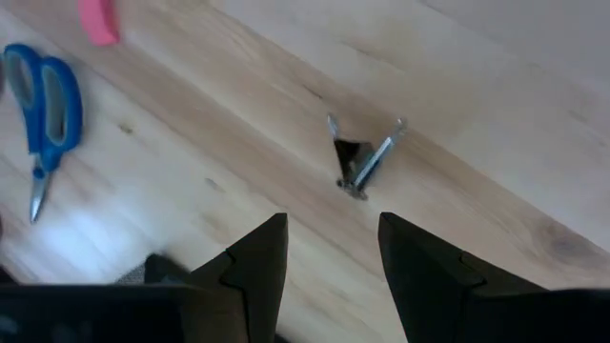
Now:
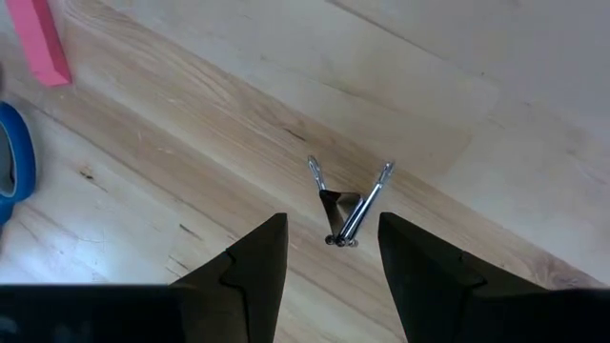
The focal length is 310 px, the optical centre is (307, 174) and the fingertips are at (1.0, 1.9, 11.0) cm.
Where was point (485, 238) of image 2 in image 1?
[487, 199]
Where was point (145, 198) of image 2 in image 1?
[178, 152]
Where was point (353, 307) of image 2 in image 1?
[357, 261]
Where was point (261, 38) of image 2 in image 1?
out of view
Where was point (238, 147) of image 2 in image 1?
[261, 103]
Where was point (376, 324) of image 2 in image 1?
[380, 281]
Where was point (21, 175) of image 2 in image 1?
[70, 125]
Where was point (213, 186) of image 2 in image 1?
[238, 141]
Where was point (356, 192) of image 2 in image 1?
[367, 141]
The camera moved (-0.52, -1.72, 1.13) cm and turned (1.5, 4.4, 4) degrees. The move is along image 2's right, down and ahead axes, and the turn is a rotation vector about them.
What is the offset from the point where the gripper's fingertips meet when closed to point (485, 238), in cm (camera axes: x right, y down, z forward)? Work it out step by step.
In image 1: (487, 199)
Lens distortion: small
Corrected for the turn = (487, 199) rotated by (-1.5, -4.4, -4) degrees = (458, 195)
Parallax in y = 195 − 238 = -43 px
Pixels from centre = 195 − 174 = 21 px
Depth = (focal length × move down − pixels from centre × move ahead) / parallax = (310 × (-1.72) − 21 × 1.13) / (-43) = (-533.2 − 23.73) / (-43) = -556.93 / (-43) = 13.0 cm
Right of the camera = (x − centre x) × depth / focal length = (485 − 307) × 13.0 / 310 = 7.5 cm
Down from the camera = (y − centre y) × depth / focal length = (238 − 174) × 13.0 / 310 = 2.7 cm
From the fingertips = (right, down, depth) − fingertips = (7.5, 2.7, 13.0) − (1.0, 1.9, 11.0) = (6.5, 0.8, 2.0) cm
Between the fingers? no
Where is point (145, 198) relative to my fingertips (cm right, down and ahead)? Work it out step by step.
In image 1: (178, 152)
Lens distortion: small
Corrected for the turn = (178, 152) rotated by (-1.5, -4.4, -4) degrees = (148, 170)
Parallax in y = 170 − 198 = -28 px
Pixels from centre = 170 − 174 = -4 px
Depth = (focal length × move down − pixels from centre × move ahead) / parallax = (310 × (-1.72) − (-4) × 1.13) / (-28) = (-533.2 − (-4.52)) / (-28) = -528.68 / (-28) = 18.9 cm
Right of the camera = (x − centre x) × depth / focal length = (145 − 307) × 18.9 / 310 = -9.9 cm
Down from the camera = (y − centre y) × depth / focal length = (198 − 174) × 18.9 / 310 = 1.5 cm
From the fingertips = (right, down, depth) − fingertips = (-9.9, 1.5, 18.9) − (1.0, 1.9, 11.0) = (-10.9, -0.4, 7.9) cm
Between the fingers? no
